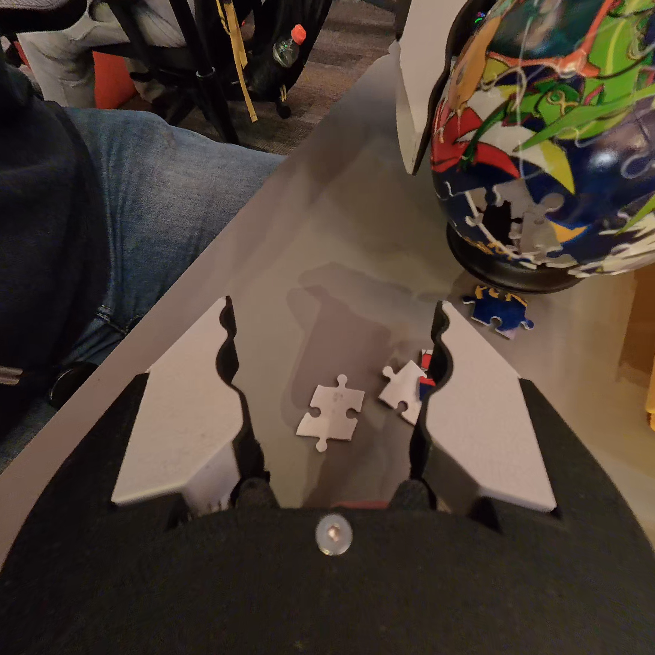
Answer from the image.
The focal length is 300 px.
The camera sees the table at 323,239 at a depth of 21.7 centimeters.
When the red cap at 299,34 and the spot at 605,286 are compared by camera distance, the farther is the red cap at 299,34.
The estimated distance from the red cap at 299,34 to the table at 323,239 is 114.7 centimeters.
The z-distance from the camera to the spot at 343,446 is 15.4 centimeters.
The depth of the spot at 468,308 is 18.1 centimeters.
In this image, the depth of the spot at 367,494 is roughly 14.3 centimeters.
